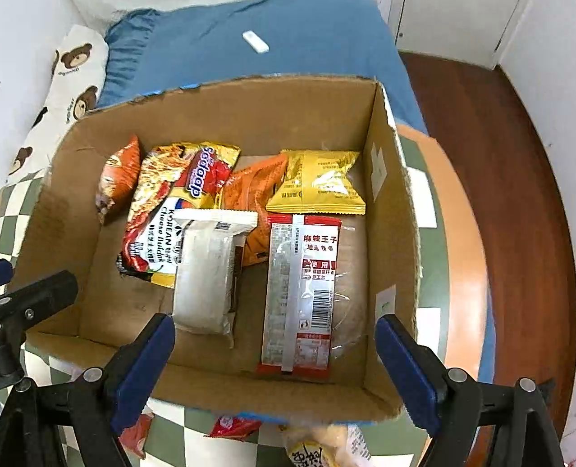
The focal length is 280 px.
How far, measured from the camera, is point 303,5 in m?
0.863

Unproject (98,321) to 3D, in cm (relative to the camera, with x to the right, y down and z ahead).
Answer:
(-20.7, 9.6, 24.4)

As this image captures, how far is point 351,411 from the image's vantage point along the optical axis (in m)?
0.129

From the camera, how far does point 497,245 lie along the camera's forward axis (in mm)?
996

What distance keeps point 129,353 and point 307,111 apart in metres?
0.230

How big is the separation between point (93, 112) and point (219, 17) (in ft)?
3.331

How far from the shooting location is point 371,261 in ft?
0.746

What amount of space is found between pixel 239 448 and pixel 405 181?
263 millimetres

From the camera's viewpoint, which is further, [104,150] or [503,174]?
[503,174]

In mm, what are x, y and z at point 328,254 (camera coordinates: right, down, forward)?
(31, 17, 215)

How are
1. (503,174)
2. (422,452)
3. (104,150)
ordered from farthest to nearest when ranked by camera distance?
(503,174)
(104,150)
(422,452)

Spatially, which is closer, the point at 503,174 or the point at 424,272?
the point at 424,272

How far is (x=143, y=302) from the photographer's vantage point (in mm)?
248

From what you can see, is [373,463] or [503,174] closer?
[373,463]

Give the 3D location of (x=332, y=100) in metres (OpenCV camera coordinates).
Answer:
(0.040, -0.115, 0.220)

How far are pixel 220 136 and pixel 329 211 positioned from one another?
13.9 cm

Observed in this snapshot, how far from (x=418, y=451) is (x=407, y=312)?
0.552 feet

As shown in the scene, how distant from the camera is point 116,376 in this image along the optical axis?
0.063 m

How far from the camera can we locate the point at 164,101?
0.736 feet

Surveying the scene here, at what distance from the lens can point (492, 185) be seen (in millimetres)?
1071

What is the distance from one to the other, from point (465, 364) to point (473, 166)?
4.153 feet

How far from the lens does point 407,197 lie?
154 mm

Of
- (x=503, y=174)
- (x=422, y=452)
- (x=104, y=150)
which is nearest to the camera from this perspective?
(x=422, y=452)
